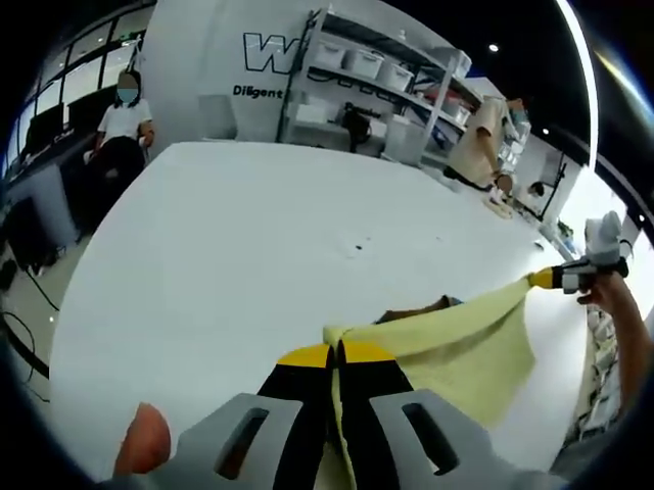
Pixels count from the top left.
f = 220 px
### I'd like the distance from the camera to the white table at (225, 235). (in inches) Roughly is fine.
12 in

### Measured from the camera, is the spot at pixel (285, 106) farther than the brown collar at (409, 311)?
Yes

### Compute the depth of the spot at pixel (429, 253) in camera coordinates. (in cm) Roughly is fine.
40 cm

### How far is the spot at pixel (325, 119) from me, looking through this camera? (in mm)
1727 mm

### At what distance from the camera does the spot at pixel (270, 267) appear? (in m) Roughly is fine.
0.27 m

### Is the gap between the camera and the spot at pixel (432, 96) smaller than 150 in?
Yes

